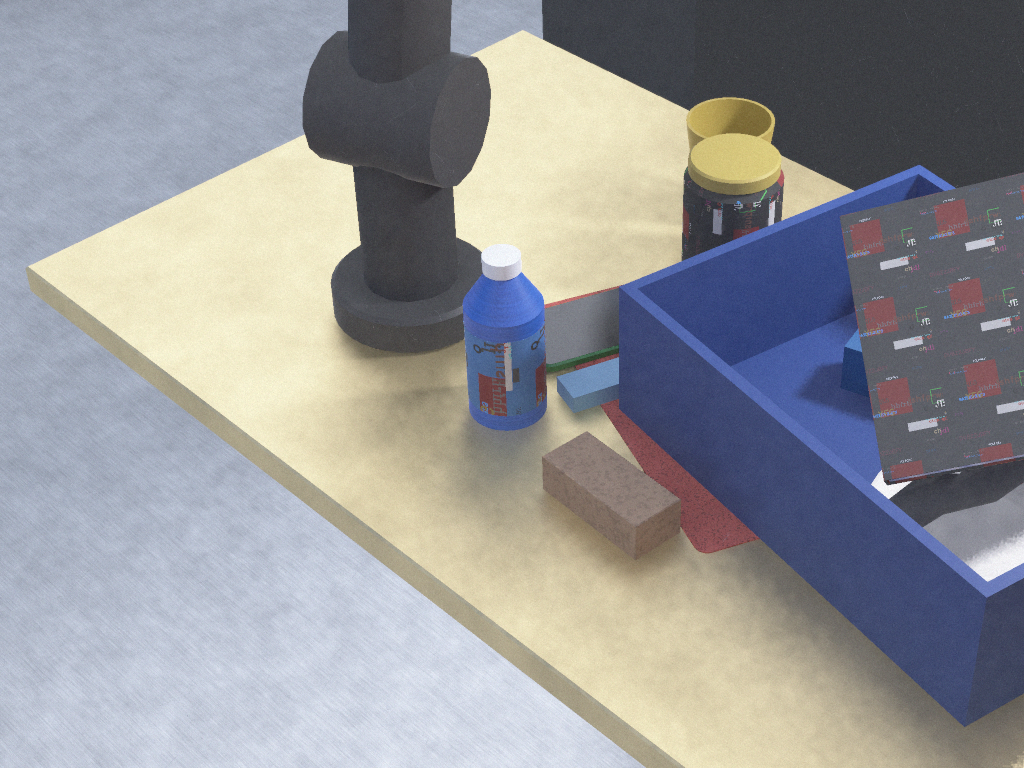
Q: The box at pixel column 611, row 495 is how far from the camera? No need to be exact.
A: It's roughly 5 ft from the lens.
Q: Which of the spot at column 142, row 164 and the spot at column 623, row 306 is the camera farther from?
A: The farther one is the spot at column 142, row 164.
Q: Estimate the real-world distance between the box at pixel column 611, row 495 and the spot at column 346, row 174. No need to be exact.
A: Around 2 ft.
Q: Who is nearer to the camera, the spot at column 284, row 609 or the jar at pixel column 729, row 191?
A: The jar at pixel column 729, row 191 is nearer.
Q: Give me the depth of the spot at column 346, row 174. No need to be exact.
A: Somewhere near 6 ft.
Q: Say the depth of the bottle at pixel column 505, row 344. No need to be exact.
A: 5 ft or so.
